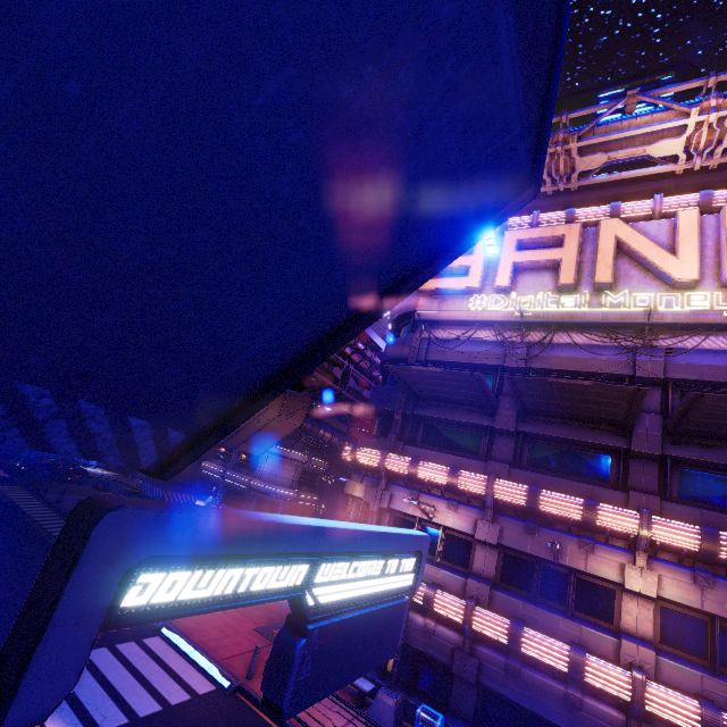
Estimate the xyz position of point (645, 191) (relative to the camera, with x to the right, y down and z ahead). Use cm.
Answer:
(1483, -904, 1909)

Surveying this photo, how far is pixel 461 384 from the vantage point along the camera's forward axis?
50.2ft

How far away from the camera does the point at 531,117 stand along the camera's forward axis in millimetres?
3066

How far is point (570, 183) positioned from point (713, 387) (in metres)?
10.8

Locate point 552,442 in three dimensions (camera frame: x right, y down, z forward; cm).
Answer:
(810, 338, 1557)

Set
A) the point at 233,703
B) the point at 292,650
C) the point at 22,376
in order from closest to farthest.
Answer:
the point at 22,376 < the point at 292,650 < the point at 233,703

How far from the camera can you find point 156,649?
45.4ft

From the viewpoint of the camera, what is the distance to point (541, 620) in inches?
511

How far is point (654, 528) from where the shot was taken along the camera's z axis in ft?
39.1

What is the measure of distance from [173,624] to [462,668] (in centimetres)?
1200

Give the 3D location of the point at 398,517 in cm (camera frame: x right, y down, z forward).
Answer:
(167, 744, 1756)

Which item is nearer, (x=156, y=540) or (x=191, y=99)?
(x=191, y=99)

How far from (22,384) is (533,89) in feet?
15.3

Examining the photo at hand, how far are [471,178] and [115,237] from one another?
265 cm

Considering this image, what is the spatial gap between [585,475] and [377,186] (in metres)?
16.0

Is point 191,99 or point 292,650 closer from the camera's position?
point 191,99

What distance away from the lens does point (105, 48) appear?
5.51ft

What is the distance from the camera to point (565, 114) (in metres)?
16.5

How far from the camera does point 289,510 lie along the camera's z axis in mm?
45594

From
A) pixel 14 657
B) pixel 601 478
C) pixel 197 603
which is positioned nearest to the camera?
pixel 14 657

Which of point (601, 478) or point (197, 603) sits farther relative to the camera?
point (601, 478)

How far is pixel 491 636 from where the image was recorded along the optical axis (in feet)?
42.5

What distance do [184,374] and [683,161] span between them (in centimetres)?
2101
